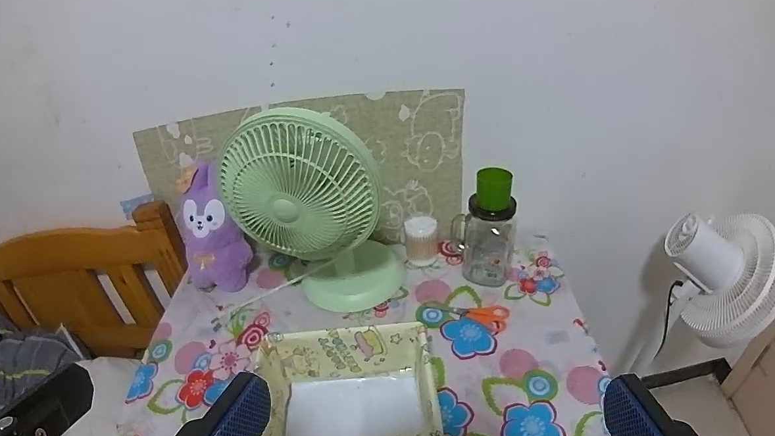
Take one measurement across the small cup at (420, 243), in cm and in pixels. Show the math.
True span: about 9.1 cm
Endpoints: (420, 215), (420, 267)
Span in pixels = 267 - 215 = 52 px
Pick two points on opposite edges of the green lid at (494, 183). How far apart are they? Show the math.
True span: about 6.4 cm
Endpoints: (494, 167), (494, 211)
Span in pixels = 211 - 167 = 44 px
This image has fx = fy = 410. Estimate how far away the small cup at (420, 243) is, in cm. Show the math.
Depth = focal length * true span / span in pixels = 410 * 9.1 / 52 = 71.8 cm
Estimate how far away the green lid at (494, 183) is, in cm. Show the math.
Depth = focal length * true span / span in pixels = 410 * 6.4 / 44 = 59.6 cm
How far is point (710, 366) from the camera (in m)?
1.255
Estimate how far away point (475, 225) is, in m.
0.601
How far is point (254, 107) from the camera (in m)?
0.578
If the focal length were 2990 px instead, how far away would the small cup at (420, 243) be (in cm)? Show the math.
Depth = focal length * true span / span in pixels = 2990 * 9.1 / 52 = 523.2 cm
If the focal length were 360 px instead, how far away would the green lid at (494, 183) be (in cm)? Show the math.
Depth = focal length * true span / span in pixels = 360 * 6.4 / 44 = 52.4 cm
